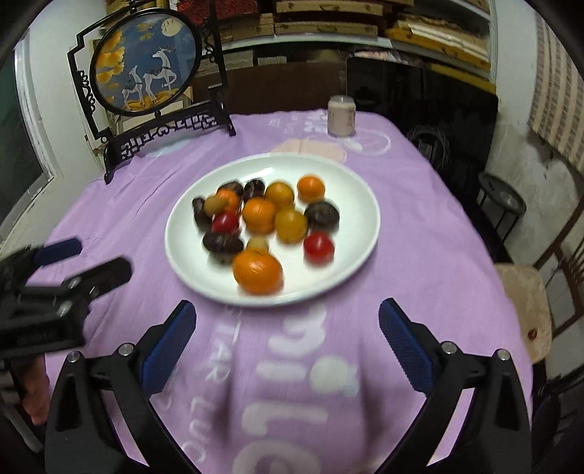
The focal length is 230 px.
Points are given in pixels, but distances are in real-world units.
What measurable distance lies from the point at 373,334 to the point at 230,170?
298 millimetres

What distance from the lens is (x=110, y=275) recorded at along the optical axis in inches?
3.90

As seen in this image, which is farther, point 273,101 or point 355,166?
point 273,101

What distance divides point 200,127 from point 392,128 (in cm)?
52.3

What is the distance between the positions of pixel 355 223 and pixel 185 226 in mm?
209

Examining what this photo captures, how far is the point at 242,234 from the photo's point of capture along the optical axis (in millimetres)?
266

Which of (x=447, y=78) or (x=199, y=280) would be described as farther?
(x=447, y=78)

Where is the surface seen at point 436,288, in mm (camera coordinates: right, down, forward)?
(154, 53, 195)

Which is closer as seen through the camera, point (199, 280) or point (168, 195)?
point (199, 280)

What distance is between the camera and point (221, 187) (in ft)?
0.995

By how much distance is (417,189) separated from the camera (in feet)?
0.994

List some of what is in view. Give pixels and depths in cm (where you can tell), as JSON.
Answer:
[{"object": "round deer painting", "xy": [144, 60]}, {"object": "cushioned chair seat", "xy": [525, 310]}, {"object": "white plate", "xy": [350, 233], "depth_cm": 24.6}, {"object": "biggest orange", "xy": [258, 272], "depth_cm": 18.4}, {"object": "pale can", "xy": [341, 116], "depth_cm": 43.0}, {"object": "purple cloth", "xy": [419, 237], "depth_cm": 24.3}]

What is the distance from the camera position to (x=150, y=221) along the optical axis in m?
0.305

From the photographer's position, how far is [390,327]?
9.4 centimetres

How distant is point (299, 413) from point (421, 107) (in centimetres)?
129.5

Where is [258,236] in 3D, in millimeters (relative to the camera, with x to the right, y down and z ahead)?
(-36, -2, 261)

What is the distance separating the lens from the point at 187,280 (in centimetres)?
19.1

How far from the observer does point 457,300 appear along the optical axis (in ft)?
0.588
